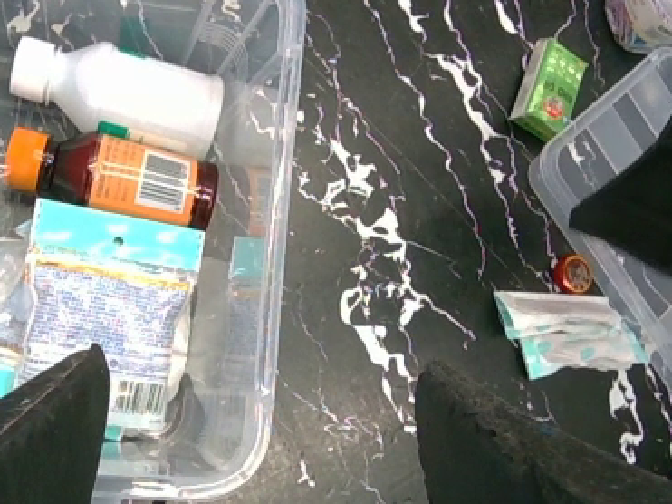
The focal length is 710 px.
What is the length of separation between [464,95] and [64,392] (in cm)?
39.3

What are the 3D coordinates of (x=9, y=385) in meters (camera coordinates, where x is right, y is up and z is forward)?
(-0.149, -0.061, 0.310)

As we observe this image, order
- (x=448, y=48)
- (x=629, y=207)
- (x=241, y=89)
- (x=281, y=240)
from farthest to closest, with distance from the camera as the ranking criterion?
(x=448, y=48), (x=629, y=207), (x=241, y=89), (x=281, y=240)

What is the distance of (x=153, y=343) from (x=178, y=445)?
54 millimetres

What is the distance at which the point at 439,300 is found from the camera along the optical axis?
0.436 m

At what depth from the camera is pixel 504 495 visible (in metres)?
0.094

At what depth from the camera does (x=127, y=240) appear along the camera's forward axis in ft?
1.066

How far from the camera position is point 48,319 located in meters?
0.304

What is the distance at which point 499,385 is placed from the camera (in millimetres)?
444

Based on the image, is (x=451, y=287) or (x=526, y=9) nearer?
(x=451, y=287)

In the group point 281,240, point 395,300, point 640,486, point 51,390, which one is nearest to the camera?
point 640,486

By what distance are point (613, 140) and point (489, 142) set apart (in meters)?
0.100

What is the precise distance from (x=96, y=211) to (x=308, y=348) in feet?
0.467

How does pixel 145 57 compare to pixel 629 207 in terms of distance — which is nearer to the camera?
pixel 145 57

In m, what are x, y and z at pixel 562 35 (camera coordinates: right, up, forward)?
(0.154, 0.148, 0.508)

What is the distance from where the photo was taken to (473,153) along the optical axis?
18.22 inches

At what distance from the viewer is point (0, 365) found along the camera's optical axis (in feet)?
1.018

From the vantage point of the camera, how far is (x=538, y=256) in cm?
47.1

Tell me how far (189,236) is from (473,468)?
0.252m

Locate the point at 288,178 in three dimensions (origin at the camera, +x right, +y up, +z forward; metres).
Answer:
(-0.019, 0.028, 0.275)

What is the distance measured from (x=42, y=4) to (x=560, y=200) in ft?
1.049

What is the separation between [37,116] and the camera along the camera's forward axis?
356 mm

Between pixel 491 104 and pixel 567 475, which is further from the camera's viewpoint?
pixel 491 104
